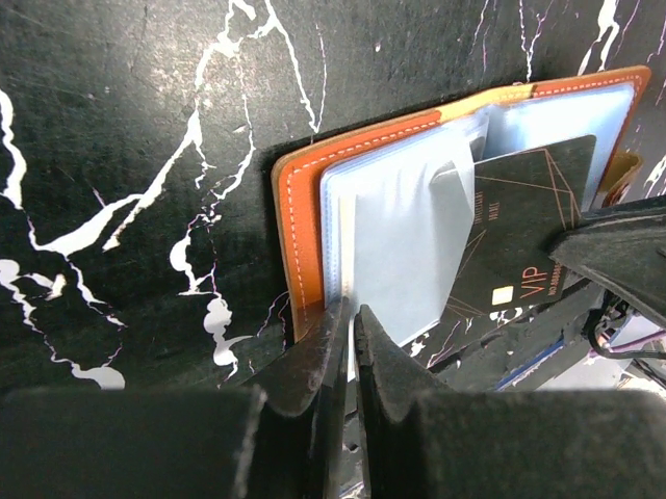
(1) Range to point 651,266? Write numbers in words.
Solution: sixteen centimetres
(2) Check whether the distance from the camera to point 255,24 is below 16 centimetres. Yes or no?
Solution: yes
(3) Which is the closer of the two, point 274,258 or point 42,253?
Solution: point 42,253
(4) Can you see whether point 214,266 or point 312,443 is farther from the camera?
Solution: point 214,266
